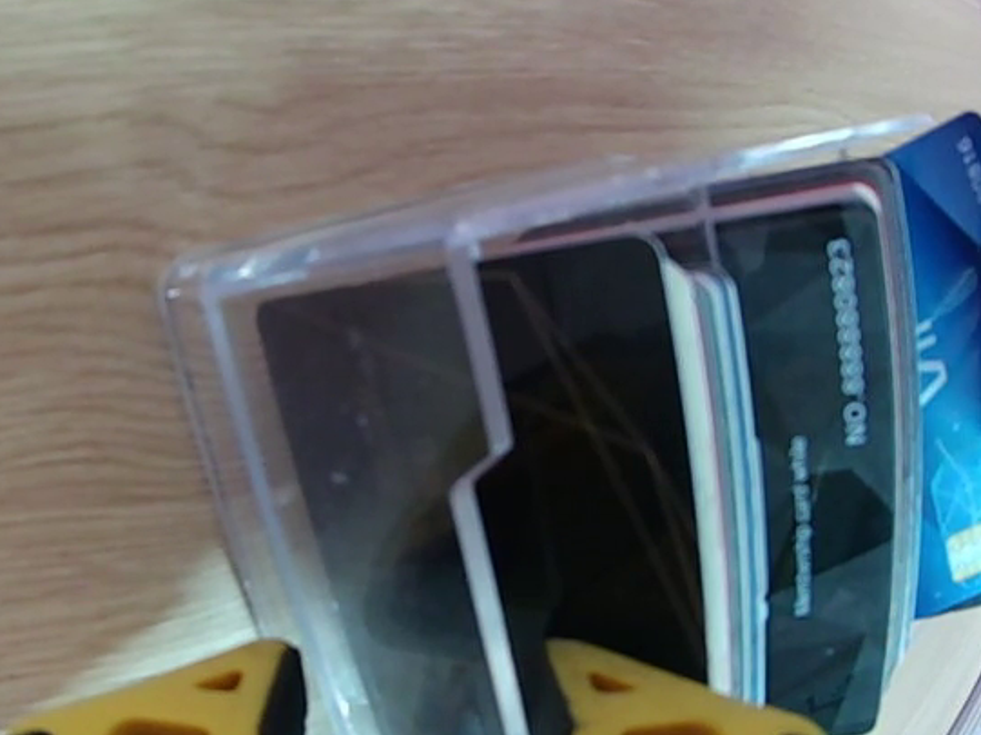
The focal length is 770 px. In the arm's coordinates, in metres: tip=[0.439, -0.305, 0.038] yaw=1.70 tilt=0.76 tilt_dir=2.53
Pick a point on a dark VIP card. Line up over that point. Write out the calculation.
Dark VIP card: pixel (807, 253)
Going straight down, the gripper lands at: (365, 635)
Error right in the image ~ 0.034 m
Error up in the image ~ 0.053 m
Image right, in the arm's axes = (cos(yaw), sin(yaw)) = (cos(1.70), sin(1.70)) = (-0.129, 0.992)
Image up, in the arm's axes = (-sin(yaw), cos(yaw)) = (-0.992, -0.129)
Move = error right * image right + error up * image up = 0.034 * (-0.129, 0.992) + 0.053 * (-0.992, -0.129) = (-0.057, 0.027) m
New position = tip + move = (0.439, -0.305) + (-0.057, 0.027) = (0.382, -0.278) m
Distance to move = sqrt((-0.057)**2 + 0.027**2) = 0.063 m
Lined up before moving (within 0.02 m)? 0.063 >= 0.02, so no
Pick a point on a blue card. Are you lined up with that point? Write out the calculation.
Blue card: pixel (978, 294)
Going straight down, the gripper lands at: (365, 635)
Error right in the image ~ 0.077 m
Error up in the image ~ 0.048 m
Image right, in the arm's axes = (cos(yaw), sin(yaw)) = (cos(1.70), sin(1.70)) = (-0.129, 0.992)
Image up, in the arm's axes = (-sin(yaw), cos(yaw)) = (-0.992, -0.129)
Move = error right * image right + error up * image up = 0.077 * (-0.129, 0.992) + 0.048 * (-0.992, -0.129) = (-0.058, 0.070) m
New position = tip + move = (0.439, -0.305) + (-0.058, 0.070) = (0.381, -0.235) m
Distance to move = sqrt((-0.058)**2 + 0.070**2) = 0.091 m
Lined up (within 0.02 m)? 0.091 >= 0.02, so no
